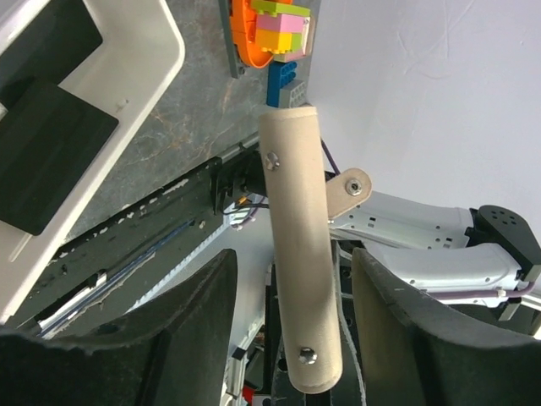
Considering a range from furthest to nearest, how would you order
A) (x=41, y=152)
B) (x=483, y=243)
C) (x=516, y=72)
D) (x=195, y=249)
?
(x=516, y=72), (x=195, y=249), (x=483, y=243), (x=41, y=152)

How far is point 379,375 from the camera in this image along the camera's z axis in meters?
0.091

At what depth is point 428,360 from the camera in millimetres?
56

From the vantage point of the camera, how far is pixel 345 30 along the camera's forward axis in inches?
27.90

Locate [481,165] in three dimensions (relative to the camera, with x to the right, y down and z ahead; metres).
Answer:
(0.427, -0.076, 0.707)

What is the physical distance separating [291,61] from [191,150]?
0.846 ft

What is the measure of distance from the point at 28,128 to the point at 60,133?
1.7 cm

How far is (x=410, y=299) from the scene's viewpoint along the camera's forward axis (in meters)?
0.085

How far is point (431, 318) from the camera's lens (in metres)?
0.072

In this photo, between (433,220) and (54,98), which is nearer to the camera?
(54,98)

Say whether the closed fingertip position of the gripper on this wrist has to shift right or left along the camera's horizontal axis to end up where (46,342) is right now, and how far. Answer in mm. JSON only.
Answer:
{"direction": "left", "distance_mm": 34}

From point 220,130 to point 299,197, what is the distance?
0.374m

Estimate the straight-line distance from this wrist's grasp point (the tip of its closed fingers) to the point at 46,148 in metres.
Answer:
0.171

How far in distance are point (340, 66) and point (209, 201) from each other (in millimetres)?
430

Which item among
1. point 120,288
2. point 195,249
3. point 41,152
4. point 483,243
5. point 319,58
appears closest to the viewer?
point 41,152

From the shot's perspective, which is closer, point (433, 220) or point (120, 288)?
point (120, 288)

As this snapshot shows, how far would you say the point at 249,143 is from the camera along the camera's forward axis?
57.3 cm

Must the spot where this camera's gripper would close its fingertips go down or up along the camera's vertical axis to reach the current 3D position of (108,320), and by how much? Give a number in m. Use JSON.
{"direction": "down", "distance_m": 0.101}

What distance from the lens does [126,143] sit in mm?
245

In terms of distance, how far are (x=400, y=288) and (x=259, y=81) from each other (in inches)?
19.50

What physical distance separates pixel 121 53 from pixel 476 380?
29.2cm

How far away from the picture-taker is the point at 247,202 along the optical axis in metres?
0.610

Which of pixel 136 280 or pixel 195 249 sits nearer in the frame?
pixel 136 280

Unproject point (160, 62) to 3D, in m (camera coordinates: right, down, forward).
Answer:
(-0.078, -0.101, 0.267)

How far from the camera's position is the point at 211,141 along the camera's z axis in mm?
469

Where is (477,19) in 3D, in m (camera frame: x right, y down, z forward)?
(0.363, -0.324, 0.613)

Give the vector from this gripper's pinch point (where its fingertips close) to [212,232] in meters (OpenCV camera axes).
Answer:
(-0.093, 0.024, 0.398)
